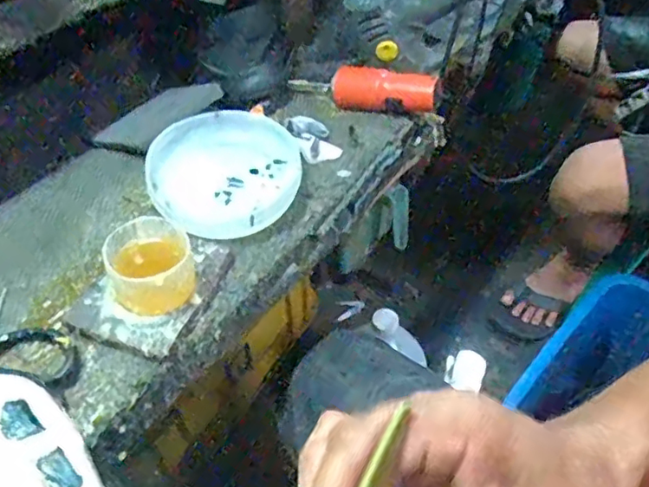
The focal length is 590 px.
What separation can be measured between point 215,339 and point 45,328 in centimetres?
13.7

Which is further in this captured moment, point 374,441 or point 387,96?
point 387,96

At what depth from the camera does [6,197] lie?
623 mm

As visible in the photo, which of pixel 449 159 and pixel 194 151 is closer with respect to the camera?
pixel 194 151

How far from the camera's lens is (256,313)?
539mm

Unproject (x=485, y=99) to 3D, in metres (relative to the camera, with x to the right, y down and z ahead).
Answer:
(0.232, -0.208, 0.840)

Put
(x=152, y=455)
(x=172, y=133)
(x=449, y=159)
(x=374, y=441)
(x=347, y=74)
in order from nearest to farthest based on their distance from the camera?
(x=374, y=441) < (x=152, y=455) < (x=172, y=133) < (x=347, y=74) < (x=449, y=159)

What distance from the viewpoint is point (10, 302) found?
1.725 feet

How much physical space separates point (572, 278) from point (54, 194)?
898 millimetres

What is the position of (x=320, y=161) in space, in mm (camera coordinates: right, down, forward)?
(-5, -88, 630)

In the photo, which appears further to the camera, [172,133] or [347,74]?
[347,74]

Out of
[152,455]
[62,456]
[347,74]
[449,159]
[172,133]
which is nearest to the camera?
[62,456]

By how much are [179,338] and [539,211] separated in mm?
596

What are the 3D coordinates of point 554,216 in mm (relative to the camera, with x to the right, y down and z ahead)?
(347, -41, 874)

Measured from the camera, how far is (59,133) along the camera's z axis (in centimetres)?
63.3

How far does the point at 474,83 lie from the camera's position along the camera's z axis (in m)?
0.819

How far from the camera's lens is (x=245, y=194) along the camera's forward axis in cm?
58.9

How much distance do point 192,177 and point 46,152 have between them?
172 millimetres

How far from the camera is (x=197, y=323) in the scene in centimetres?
50.5

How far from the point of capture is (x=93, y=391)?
0.468 metres

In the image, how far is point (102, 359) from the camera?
482 mm

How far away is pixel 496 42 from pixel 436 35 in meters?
0.097

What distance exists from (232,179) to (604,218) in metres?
0.560
